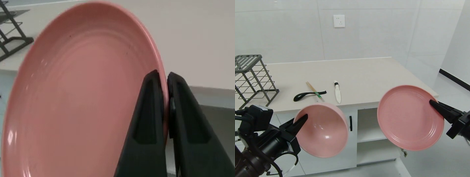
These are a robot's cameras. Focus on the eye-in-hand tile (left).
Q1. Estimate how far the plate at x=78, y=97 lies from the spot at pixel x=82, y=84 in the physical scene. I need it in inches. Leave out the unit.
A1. 0.5

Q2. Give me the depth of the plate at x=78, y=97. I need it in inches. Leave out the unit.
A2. 6.9

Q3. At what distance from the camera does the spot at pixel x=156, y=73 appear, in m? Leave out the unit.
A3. 0.111

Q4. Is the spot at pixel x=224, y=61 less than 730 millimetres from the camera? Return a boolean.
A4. true

